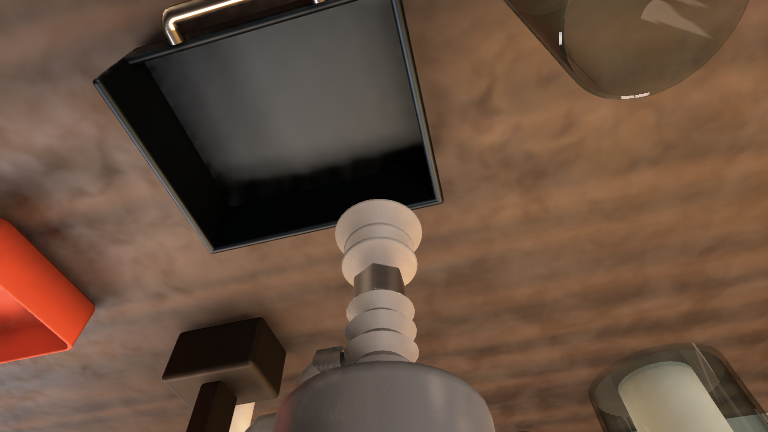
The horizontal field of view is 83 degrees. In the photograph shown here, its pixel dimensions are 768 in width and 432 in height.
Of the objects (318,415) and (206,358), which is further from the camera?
(206,358)

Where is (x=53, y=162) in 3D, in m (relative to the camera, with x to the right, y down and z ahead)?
(-0.261, -0.042, 0.343)

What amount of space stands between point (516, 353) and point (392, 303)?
0.474 metres

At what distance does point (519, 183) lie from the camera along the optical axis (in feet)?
1.207

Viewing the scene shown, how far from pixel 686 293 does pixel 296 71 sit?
1.488 ft

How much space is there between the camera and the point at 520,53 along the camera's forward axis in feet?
0.987

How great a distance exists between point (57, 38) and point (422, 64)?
24.3 centimetres

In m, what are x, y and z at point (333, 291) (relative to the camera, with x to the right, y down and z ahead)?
(-0.052, 0.077, 0.444)

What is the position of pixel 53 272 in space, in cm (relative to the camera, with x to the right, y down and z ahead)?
(-30.7, 5.3, 40.4)

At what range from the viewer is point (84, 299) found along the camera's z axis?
0.431 m

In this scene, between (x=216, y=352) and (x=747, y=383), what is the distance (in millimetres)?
673

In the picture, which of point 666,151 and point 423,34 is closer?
point 423,34

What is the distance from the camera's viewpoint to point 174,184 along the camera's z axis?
0.293 metres

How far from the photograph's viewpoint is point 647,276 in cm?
44.4

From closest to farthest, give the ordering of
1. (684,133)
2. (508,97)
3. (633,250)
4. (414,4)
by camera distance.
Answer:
1. (414,4)
2. (508,97)
3. (684,133)
4. (633,250)

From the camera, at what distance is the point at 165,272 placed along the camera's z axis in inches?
16.55

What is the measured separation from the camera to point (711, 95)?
1.063ft

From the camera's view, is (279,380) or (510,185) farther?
(279,380)

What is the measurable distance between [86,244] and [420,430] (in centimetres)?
43.4

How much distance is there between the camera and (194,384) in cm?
43.4

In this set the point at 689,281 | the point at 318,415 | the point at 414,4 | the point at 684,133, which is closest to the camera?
the point at 318,415

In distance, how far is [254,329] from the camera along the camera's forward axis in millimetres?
448

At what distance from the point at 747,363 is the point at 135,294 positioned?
2.382ft
